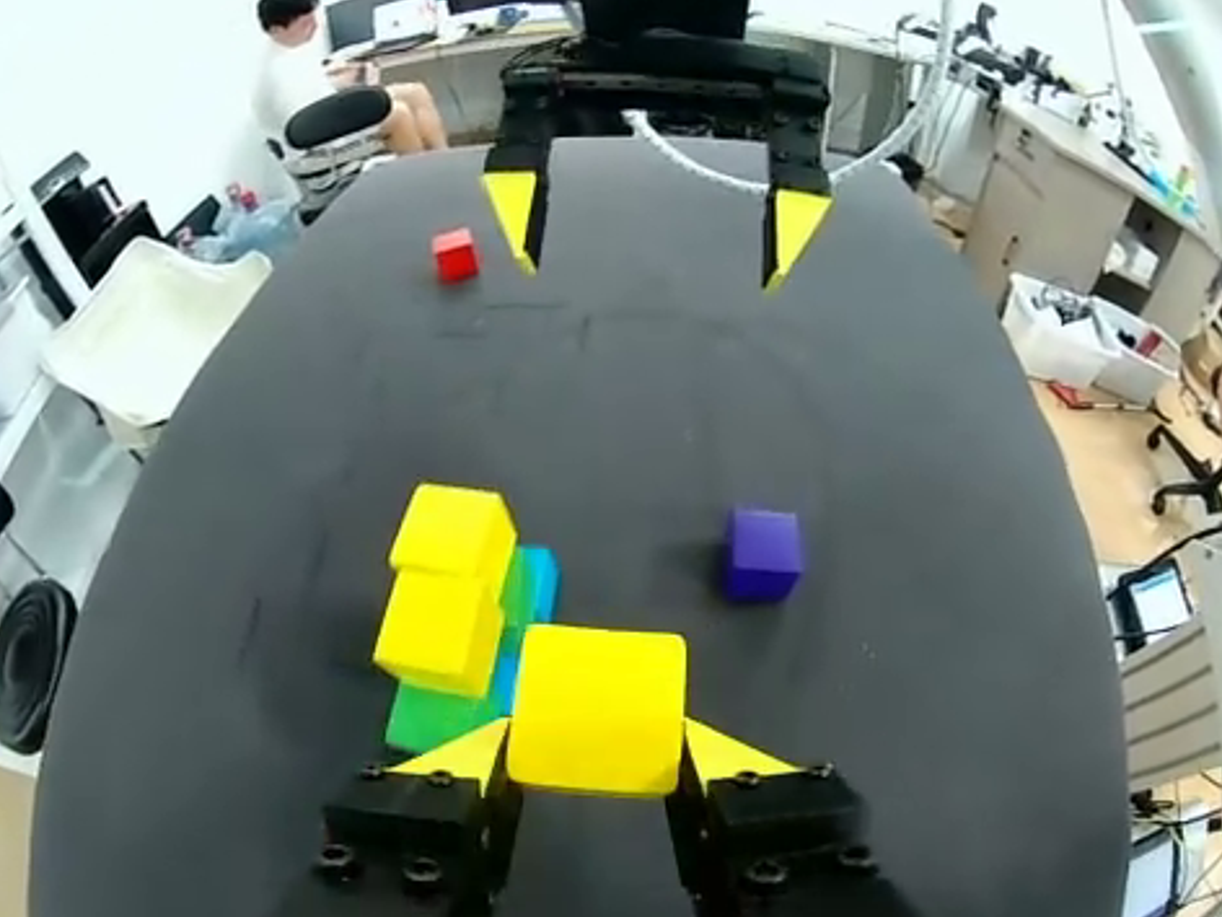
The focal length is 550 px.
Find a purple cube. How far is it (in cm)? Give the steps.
Pixel: (762, 553)
Endpoints: (765, 511), (765, 602)
Size in pixels = 602 − 511 = 91 px
Physical size ≈ 4.1 cm
Distance from the camera = focal length × physical size ÷ size in pixels = 550 × 4.1 ÷ 91 = 24.8 cm
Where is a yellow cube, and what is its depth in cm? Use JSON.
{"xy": [599, 708], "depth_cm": 9.3}
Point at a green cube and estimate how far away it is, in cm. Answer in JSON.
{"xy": [431, 716], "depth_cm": 16.9}
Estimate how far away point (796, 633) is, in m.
0.237
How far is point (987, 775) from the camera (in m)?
0.188
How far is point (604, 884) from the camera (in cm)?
18.7
